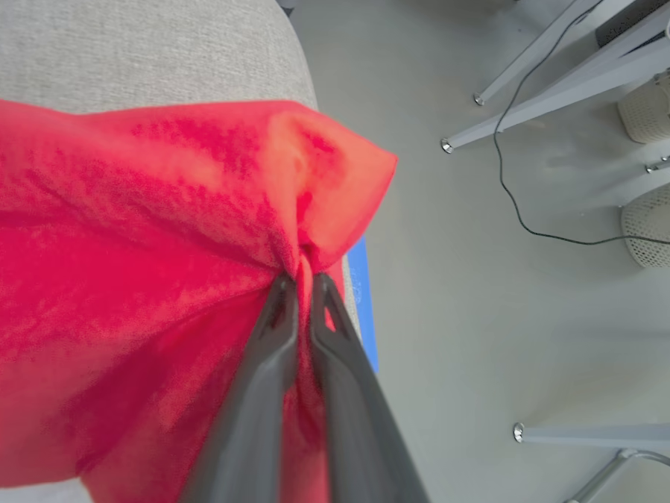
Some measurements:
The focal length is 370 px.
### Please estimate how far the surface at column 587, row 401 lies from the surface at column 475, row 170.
67.7 centimetres

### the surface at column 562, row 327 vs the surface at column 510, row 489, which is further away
the surface at column 562, row 327

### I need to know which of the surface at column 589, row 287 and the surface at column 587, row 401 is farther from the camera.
the surface at column 589, row 287

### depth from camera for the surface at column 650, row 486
101.4 centimetres

